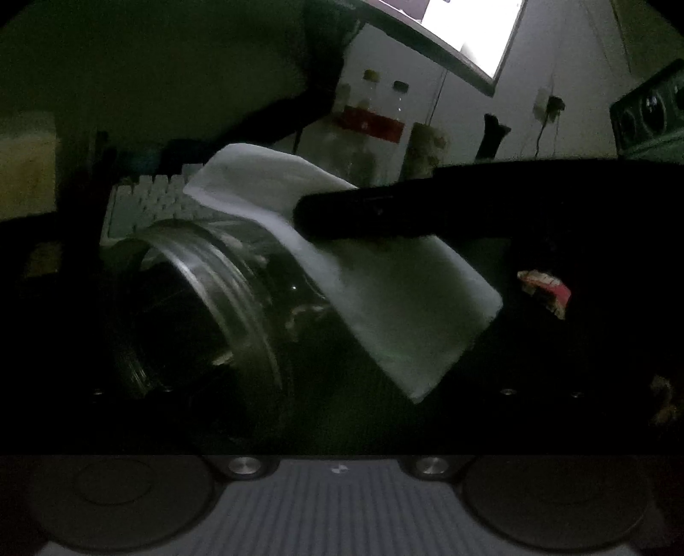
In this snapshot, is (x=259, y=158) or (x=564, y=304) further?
(x=564, y=304)

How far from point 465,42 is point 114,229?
0.468m

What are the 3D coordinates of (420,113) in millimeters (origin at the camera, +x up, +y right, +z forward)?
(408, 195, 637)

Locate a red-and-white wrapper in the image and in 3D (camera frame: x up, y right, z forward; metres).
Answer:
(545, 291), at (-0.003, 0.296, 0.379)

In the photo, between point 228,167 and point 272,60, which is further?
point 272,60

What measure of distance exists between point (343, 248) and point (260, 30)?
48.8cm

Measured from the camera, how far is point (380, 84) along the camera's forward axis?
20.99 inches

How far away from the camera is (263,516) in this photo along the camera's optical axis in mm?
43

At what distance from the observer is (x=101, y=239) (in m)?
0.200

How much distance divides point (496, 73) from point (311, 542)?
56.2 cm

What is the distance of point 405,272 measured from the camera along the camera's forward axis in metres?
0.122

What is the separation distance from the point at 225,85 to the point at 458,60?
0.354 m

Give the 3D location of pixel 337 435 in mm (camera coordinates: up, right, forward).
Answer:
(-69, 0, 139)

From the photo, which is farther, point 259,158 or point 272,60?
point 272,60

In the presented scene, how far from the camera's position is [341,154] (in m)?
0.595

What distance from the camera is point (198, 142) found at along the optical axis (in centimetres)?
36.7

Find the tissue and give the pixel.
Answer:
(384, 299)

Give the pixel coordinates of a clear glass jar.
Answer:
[205, 308]

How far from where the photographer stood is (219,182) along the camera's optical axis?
13.4cm

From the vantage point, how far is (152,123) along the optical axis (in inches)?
14.89
